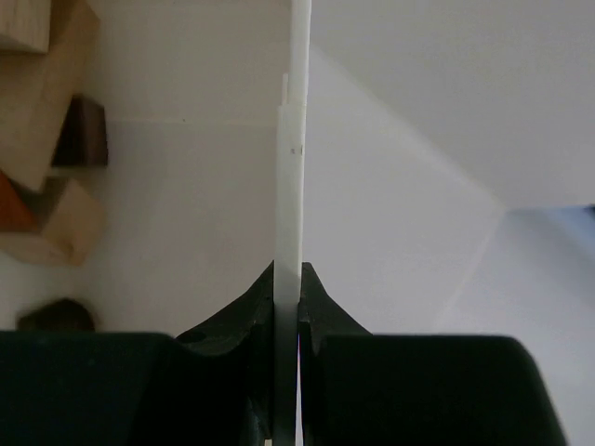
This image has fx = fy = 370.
Question: The point at (435,201): how much farther than the point at (578,83)?
A. 0.141 metres
B. 0.250 metres
C. 0.443 metres
D. 0.783 metres
Answer: B.

Question: The point at (366,306) and the point at (440,67): which one is nearer to the camera?
A. the point at (366,306)
B. the point at (440,67)
Answer: B.

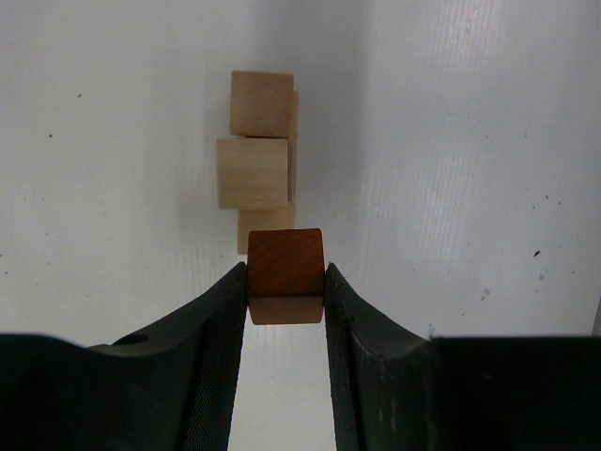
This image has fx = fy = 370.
Question: The point at (248,194): how much farther than the point at (338,327)?
A. 0.108 metres
B. 0.181 metres
C. 0.038 metres
D. 0.064 metres
Answer: D.

Question: The point at (156,334) and the point at (424,156): which one is nearer to the camera?
A. the point at (156,334)
B. the point at (424,156)
Answer: A.

